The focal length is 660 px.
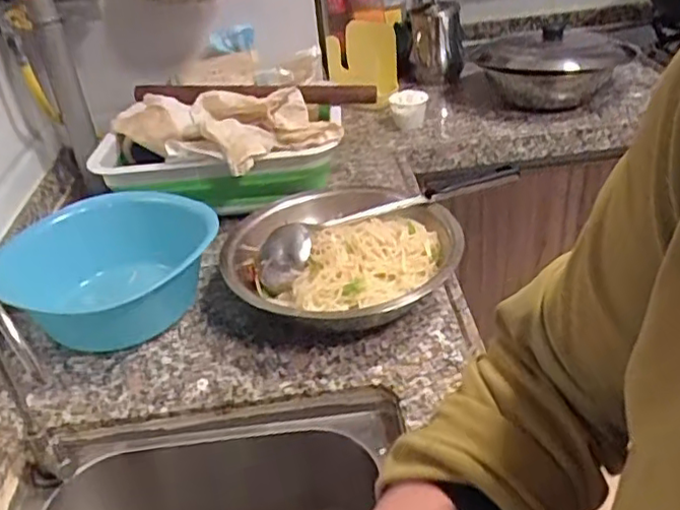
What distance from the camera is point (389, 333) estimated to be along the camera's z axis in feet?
2.44

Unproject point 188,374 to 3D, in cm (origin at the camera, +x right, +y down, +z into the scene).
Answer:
(-16.7, 13.1, 72.4)

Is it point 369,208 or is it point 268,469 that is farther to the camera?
point 369,208

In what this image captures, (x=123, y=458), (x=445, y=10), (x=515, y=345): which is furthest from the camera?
(x=445, y=10)

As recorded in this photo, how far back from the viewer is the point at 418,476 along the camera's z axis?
1.146ft

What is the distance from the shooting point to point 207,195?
0.94 m

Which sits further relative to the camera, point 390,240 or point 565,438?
point 390,240

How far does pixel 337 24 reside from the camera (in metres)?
1.52

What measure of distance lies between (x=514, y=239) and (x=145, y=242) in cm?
70.3

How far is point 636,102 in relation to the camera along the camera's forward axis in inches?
50.25

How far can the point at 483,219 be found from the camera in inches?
48.55

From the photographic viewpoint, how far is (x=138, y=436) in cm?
68.6

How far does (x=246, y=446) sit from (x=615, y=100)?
108.2 centimetres

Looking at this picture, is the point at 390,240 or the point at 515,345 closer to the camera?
the point at 515,345

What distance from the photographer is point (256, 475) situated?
2.314 ft

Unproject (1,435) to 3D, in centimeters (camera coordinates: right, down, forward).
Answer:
(-34.5, 18.4, 67.1)

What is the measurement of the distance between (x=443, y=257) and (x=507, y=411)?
1.437ft

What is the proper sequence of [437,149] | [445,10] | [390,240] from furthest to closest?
[445,10] → [437,149] → [390,240]

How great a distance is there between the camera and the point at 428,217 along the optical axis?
32.90 inches

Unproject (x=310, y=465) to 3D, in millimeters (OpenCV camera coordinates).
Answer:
(-32, 225, 701)

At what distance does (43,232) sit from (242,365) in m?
0.35

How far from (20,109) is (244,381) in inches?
24.54

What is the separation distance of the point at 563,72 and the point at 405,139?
332 millimetres
